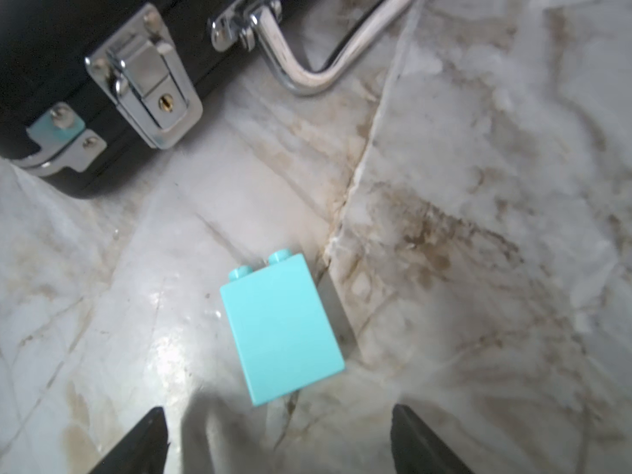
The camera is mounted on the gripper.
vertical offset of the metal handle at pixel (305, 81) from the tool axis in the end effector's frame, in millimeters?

up 95 mm

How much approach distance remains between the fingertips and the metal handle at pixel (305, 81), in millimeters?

78 mm

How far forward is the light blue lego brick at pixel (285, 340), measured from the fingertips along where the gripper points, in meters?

0.012 m

